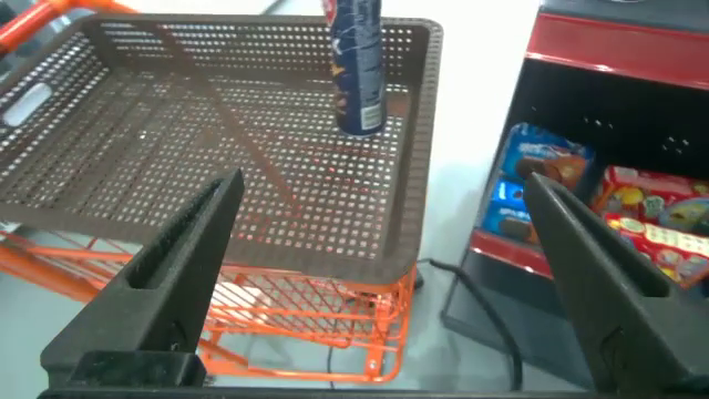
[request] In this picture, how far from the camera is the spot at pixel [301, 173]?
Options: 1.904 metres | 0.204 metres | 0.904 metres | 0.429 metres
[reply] 0.429 metres
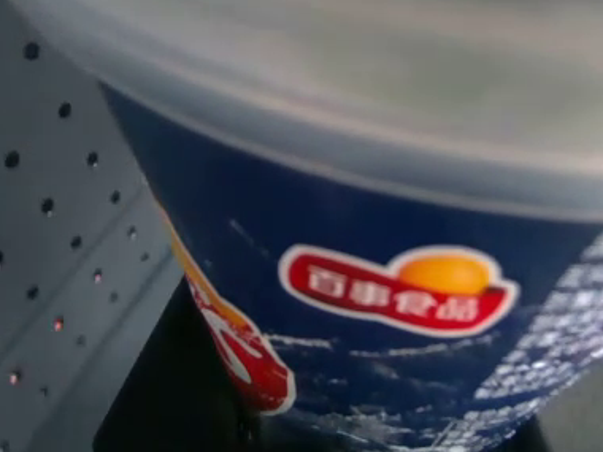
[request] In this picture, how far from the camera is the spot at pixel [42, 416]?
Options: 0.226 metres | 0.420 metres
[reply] 0.226 metres
